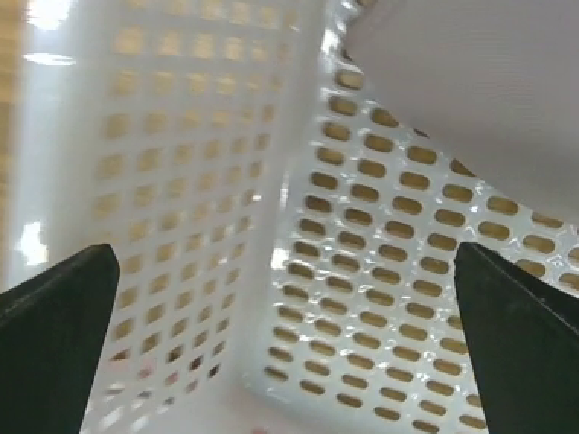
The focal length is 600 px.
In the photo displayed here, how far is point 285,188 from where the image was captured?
23.1 cm

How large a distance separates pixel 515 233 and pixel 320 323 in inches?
3.33

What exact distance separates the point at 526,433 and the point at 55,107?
0.114 meters

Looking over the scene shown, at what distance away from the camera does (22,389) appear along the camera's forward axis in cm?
10.4

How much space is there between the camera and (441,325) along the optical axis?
0.759 ft

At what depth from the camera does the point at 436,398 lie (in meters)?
0.241

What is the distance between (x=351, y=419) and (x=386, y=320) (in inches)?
1.92

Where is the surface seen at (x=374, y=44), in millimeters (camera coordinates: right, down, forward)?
(28, -57, 193)

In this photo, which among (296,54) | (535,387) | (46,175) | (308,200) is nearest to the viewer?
(535,387)

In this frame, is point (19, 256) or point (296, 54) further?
point (296, 54)

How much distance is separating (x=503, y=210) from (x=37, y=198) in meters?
0.155

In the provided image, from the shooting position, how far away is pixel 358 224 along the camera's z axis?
22.9cm

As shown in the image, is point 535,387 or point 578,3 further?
point 578,3

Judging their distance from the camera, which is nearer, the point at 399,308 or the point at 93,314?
the point at 93,314

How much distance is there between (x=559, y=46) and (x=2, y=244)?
0.804 ft

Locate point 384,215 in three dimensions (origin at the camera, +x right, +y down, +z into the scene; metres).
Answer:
(0.036, -0.001, 0.225)

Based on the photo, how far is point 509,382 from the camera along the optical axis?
11.0cm

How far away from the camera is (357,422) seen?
0.835 ft

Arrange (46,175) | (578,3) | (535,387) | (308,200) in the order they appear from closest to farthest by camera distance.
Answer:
(535,387) → (46,175) → (578,3) → (308,200)

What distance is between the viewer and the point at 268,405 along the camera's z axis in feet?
0.845

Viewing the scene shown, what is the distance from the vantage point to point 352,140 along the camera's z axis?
0.728 ft

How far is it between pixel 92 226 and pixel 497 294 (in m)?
0.099

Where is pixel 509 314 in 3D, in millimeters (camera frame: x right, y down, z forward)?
(40, 18, 109)
